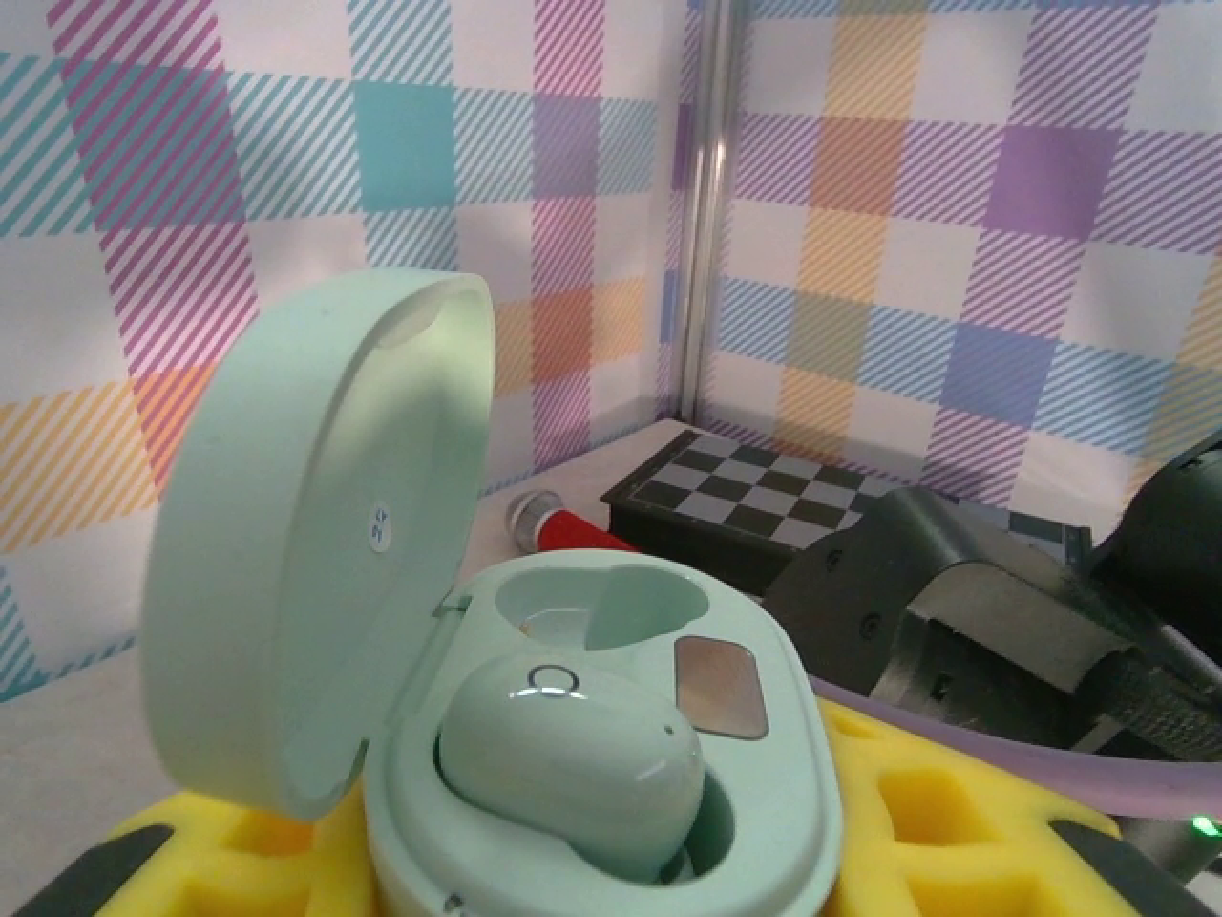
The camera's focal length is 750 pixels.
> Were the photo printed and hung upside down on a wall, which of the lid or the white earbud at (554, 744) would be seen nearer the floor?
the lid
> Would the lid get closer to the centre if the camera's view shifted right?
no
